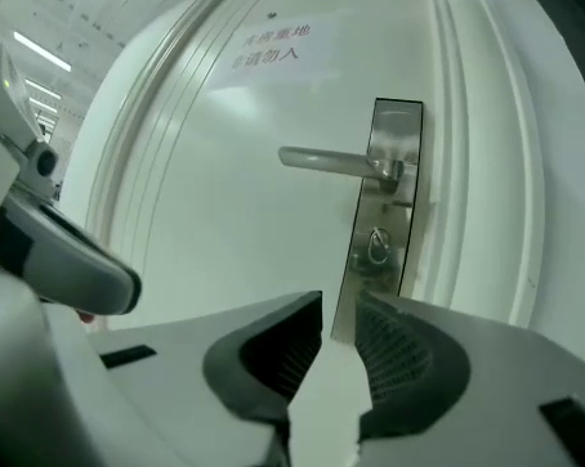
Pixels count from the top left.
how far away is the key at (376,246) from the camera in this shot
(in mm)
210
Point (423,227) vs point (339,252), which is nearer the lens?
point (423,227)
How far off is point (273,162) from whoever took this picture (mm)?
286
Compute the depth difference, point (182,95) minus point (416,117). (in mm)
239
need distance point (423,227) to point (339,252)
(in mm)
106
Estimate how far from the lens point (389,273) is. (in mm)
202
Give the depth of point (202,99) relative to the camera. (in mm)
385
